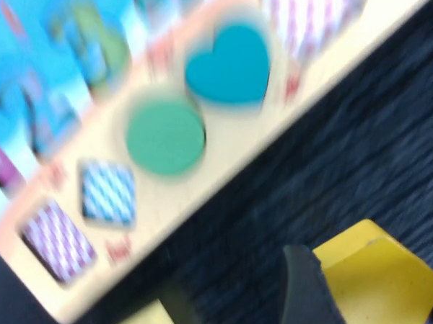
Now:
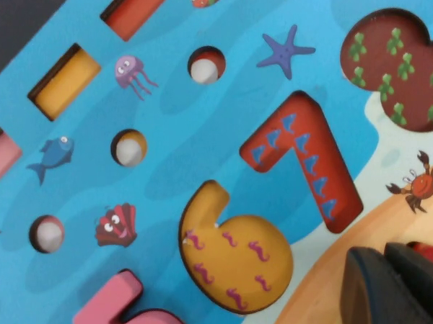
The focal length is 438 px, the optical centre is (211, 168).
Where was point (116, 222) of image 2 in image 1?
out of view
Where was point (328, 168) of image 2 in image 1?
out of view
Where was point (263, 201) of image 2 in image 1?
out of view
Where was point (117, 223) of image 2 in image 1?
out of view
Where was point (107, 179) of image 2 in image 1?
out of view
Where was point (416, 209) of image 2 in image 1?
out of view
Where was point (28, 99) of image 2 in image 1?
out of view
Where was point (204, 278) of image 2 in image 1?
out of view
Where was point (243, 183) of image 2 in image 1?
out of view
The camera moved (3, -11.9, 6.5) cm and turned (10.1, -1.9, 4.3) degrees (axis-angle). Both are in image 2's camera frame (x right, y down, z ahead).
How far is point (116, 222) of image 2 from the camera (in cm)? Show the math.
In image 1: out of view, so can't triangulate
Depth ~ 13.9 cm
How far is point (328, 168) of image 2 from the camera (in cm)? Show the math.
In image 1: out of view, so can't triangulate
Depth ~ 13.1 cm
